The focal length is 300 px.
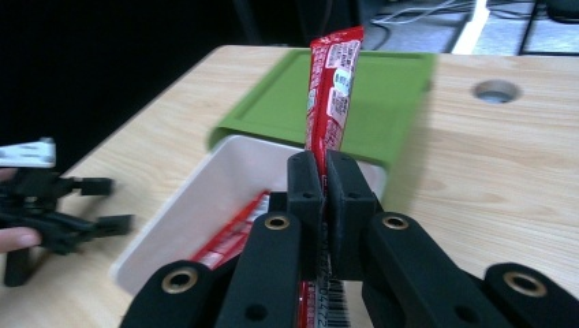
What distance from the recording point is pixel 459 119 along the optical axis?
0.35 meters

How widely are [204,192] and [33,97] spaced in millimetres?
802

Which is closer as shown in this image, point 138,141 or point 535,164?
point 535,164

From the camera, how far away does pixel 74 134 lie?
0.84 metres

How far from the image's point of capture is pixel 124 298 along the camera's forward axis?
0.979 feet

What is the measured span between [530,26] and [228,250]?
1.08 m

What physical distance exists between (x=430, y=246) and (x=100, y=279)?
1.206 feet

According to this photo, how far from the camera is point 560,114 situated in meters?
0.32

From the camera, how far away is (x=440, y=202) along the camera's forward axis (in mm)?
283

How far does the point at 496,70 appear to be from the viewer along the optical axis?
0.39 m

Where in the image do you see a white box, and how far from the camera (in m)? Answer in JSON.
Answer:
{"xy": [226, 179], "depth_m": 0.248}

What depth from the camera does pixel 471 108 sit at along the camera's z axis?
14.06 inches

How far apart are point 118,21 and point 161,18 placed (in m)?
0.16

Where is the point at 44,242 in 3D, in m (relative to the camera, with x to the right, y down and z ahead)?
(-0.251, 0.081, 0.302)

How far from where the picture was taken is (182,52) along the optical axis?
1.10 meters

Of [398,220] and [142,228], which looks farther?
[142,228]

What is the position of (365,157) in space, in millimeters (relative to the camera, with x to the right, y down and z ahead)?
(45, -3, 175)

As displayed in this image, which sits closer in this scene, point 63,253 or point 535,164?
point 535,164
